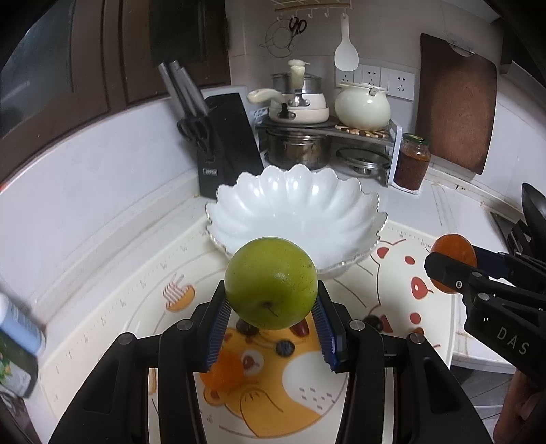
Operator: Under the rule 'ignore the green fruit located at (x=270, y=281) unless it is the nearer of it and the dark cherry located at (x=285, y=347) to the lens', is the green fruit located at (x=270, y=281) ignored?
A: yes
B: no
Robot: B
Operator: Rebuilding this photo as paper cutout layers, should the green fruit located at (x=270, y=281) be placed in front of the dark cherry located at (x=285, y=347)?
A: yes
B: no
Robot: A
